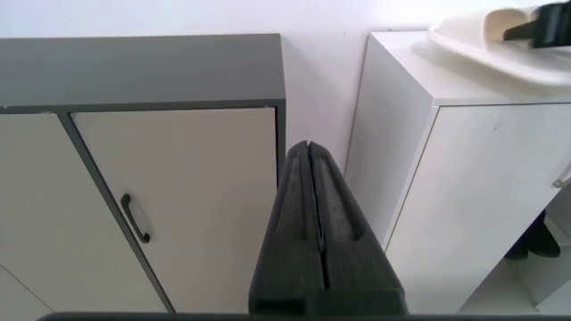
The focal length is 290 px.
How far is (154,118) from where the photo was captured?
31.2 cm

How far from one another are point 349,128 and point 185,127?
0.41 m

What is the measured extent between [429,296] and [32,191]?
0.72 meters

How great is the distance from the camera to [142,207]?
401 millimetres

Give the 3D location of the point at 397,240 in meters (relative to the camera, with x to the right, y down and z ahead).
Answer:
(0.181, 0.122, 0.472)

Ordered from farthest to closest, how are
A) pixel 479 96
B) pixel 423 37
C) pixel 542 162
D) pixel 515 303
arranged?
1. pixel 515 303
2. pixel 423 37
3. pixel 542 162
4. pixel 479 96

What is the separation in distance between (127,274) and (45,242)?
5.15 inches

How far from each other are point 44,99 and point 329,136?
491mm

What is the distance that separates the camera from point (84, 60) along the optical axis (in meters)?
0.41

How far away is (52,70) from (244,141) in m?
0.28

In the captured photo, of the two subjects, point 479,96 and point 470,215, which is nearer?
point 479,96

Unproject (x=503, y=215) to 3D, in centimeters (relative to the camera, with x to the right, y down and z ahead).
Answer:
(33.6, 7.8, 45.0)

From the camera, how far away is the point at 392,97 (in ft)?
1.40

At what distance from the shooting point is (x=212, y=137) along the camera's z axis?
0.33 m

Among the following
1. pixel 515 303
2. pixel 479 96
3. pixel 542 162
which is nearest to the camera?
pixel 479 96

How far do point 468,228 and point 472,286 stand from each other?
231 mm

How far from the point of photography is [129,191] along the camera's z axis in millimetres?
380

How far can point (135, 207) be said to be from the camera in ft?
1.32

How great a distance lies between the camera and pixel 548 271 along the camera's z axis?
2.266 ft

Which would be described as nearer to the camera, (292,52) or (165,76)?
(165,76)

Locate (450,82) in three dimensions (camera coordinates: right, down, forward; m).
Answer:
(0.191, -0.094, 0.339)

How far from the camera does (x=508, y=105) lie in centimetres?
31.6
